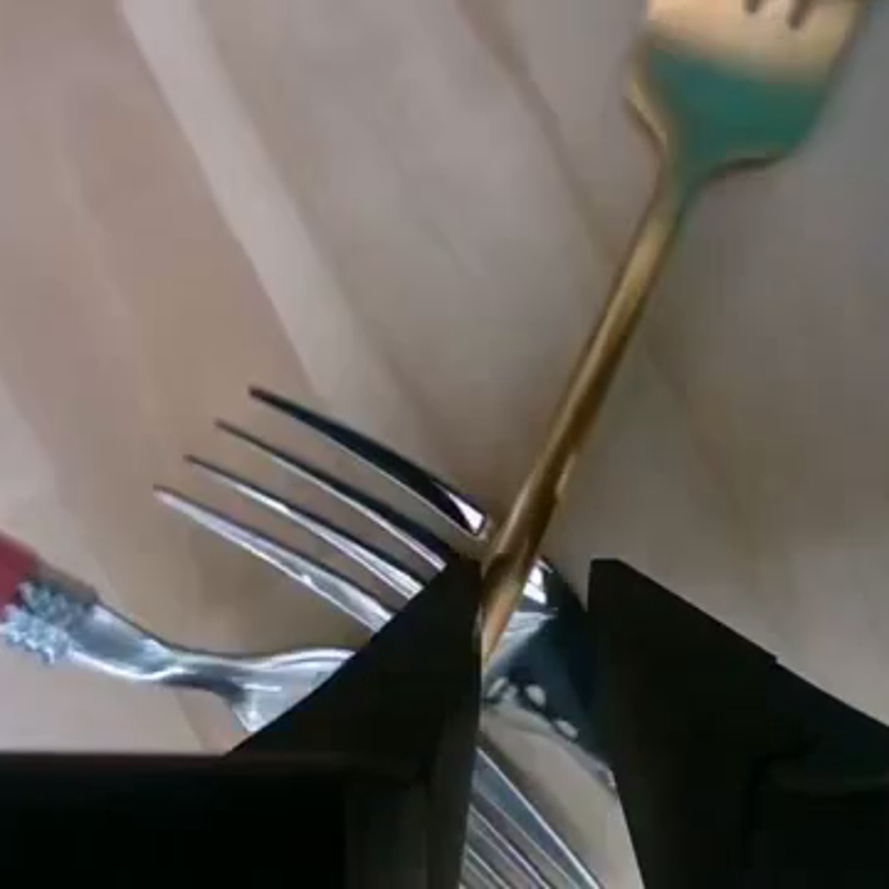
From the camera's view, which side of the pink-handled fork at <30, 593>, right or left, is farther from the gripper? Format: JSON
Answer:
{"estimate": "left"}
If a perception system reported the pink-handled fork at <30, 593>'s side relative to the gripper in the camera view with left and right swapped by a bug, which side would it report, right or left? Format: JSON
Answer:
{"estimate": "right"}
